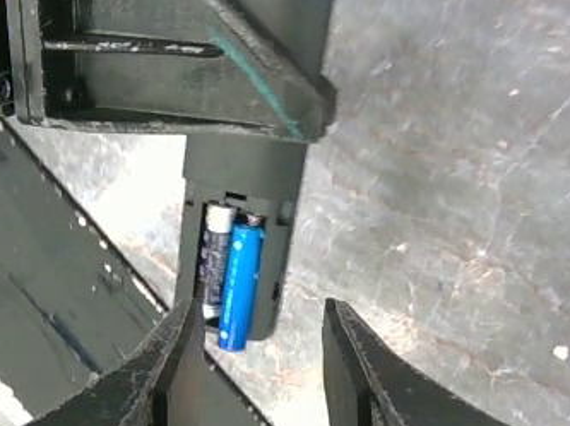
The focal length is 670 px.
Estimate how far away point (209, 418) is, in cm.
39.2
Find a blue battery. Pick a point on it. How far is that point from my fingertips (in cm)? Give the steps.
Where the fingertips would meet: pixel (260, 314), depth ≈ 14.9 cm
Blue battery: pixel (245, 252), depth ≈ 21.7 cm
Forward = object depth - fingertip depth = 21.7 - 14.9 = 6.8 cm
Right of the fingertips ≈ -0.6 cm
Down from the fingertips ≈ -1.2 cm
Straight-line distance = √(forward² + right² + down²) = √(6.8² + (-0.6)² + (-1.2)²) = 6.9 cm
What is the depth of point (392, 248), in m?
0.357
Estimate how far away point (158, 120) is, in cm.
19.4
